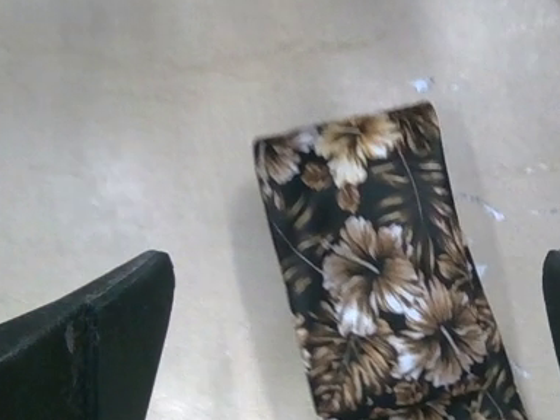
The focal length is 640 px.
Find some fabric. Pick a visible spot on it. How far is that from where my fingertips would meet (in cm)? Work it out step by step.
Where the fingertips would meet: pixel (356, 262), depth ≈ 15.0 cm
Fabric: pixel (417, 404), depth ≈ 18.4 cm
Ahead = object depth - fingertip depth = 18.4 - 15.0 = 3.4 cm
Right of the fingertips ≈ 1.7 cm
Down from the fingertips ≈ 4.5 cm
Distance = sqrt(ahead^2 + right^2 + down^2) = sqrt(3.4^2 + 1.7^2 + 4.5^2) = 5.9 cm
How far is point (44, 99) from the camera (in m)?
0.234
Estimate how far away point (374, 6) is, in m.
0.239
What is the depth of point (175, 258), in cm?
22.4
